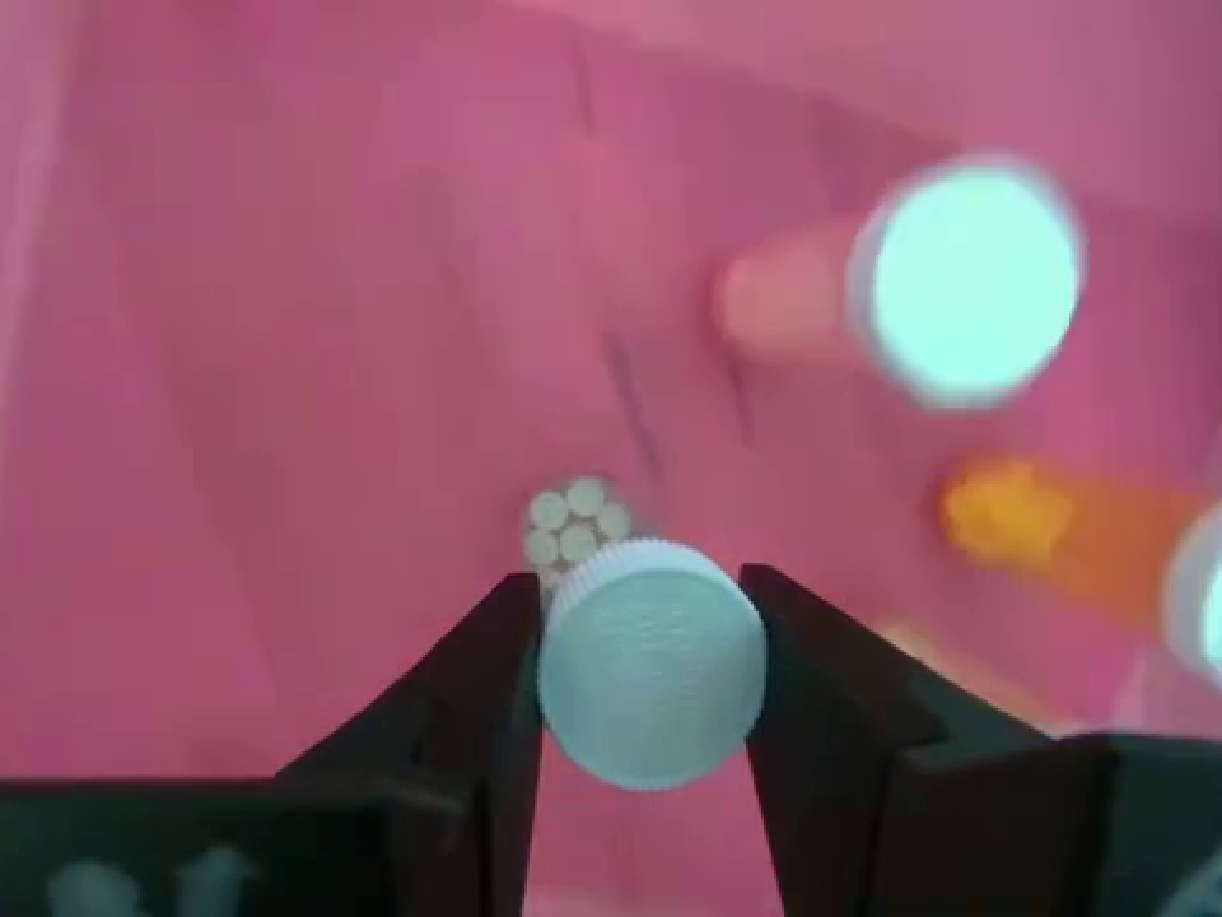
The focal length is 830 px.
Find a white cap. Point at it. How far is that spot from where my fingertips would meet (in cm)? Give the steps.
Where the fingertips would meet: at (600, 603), depth ≈ 10.9 cm
White cap: at (966, 276), depth ≈ 9.9 cm
Forward = object depth - fingertip depth = 9.9 - 10.9 = -1.0 cm
Right of the fingertips ≈ 4.3 cm
Down from the fingertips ≈ -4.1 cm
Straight-line distance = √(forward² + right² + down²) = √((-1.0)² + 4.3² + (-4.1)²) = 6.0 cm
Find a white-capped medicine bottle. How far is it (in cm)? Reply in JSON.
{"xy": [653, 668], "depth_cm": 9.1}
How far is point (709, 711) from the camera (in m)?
0.092
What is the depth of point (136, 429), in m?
0.146
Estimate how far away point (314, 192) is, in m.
0.144
